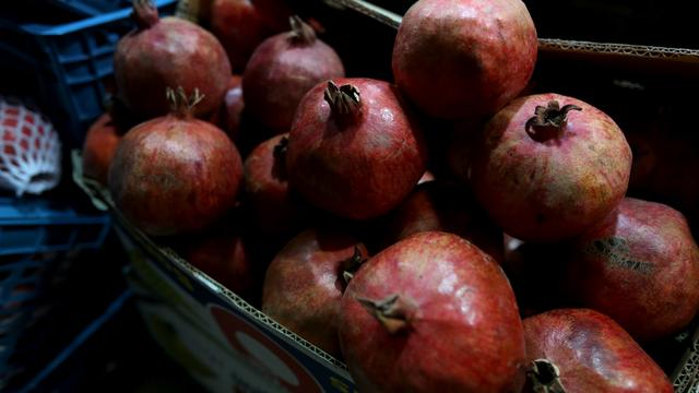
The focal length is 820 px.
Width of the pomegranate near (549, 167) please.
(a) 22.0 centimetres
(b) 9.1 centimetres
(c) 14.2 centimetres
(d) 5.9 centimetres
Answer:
(b) 9.1 centimetres
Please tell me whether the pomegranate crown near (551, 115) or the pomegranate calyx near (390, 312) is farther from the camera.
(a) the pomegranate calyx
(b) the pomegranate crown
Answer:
(b) the pomegranate crown
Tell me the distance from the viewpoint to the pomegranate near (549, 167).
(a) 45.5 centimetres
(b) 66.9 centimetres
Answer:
(a) 45.5 centimetres
